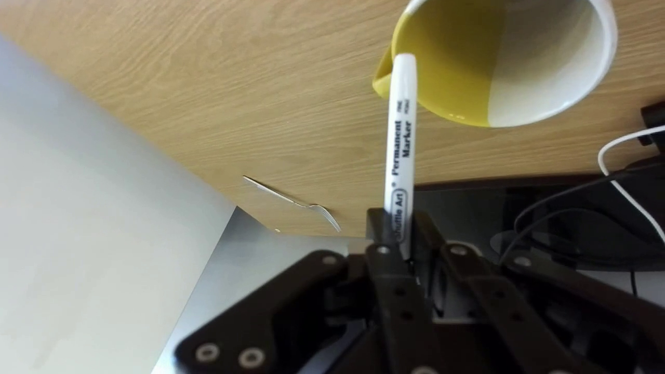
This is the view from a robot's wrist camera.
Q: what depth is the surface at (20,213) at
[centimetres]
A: 69.5
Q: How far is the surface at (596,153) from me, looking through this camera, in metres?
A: 0.362
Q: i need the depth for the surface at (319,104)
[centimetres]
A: 43.8
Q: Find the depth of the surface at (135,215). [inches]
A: 33.4
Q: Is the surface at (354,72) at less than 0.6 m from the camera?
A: yes
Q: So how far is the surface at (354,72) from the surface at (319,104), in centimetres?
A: 7.5
